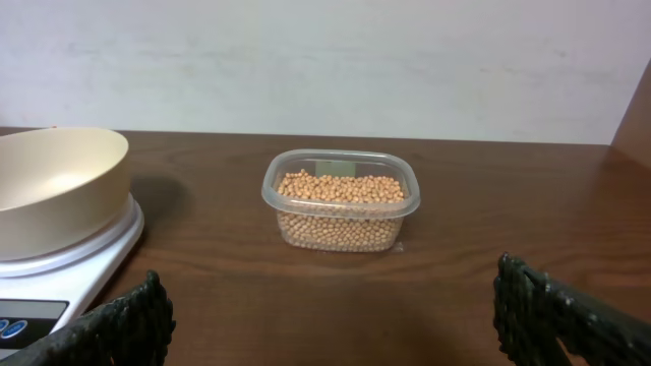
Query: To set a sponge in the opposite half of the image from the part of the scale located at <53, 283>, should the robot put it in the right or left half?
Result: right
Query: Which way should the scale located at <53, 283> be pushed to move it toward the nearest side edge of the photo, right or left?
Result: left
